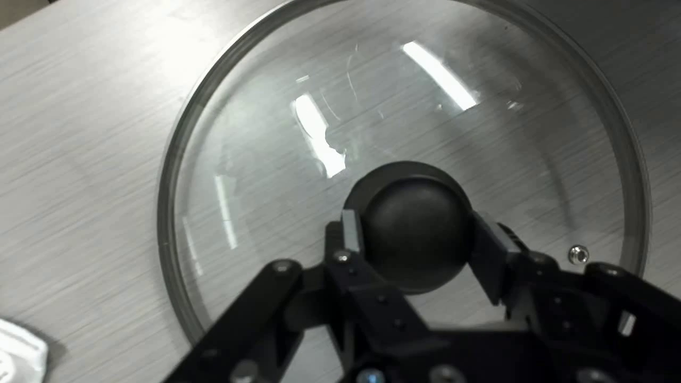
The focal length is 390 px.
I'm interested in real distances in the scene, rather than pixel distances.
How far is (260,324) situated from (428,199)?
0.083 m

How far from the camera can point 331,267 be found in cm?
12.1

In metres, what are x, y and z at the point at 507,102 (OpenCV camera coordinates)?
(0.096, -0.052, 0.227)

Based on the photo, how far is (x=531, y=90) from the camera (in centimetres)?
22.7

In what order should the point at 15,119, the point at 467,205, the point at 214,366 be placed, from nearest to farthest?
1. the point at 214,366
2. the point at 467,205
3. the point at 15,119

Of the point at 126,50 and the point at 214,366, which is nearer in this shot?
the point at 214,366

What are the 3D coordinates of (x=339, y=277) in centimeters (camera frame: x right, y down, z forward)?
(-0.1, 2.5, 11.6)

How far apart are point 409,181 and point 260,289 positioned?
7.5cm

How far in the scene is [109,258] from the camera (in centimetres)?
21.7

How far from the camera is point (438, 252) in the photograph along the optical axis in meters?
0.152

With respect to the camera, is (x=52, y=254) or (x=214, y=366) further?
(x=52, y=254)

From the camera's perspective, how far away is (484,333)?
0.097m

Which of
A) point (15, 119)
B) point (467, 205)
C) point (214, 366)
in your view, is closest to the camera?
point (214, 366)

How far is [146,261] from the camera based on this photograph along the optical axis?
0.715ft

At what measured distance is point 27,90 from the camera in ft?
0.697

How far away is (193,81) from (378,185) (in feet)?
0.416

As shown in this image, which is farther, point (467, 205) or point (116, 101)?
point (116, 101)

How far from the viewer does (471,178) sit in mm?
227

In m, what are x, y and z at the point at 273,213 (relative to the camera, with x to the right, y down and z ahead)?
(-0.038, 0.012, 0.219)

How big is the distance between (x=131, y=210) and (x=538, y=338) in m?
0.208

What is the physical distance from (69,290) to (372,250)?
0.579 feet

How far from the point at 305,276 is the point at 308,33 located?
0.151 m

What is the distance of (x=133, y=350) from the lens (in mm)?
219
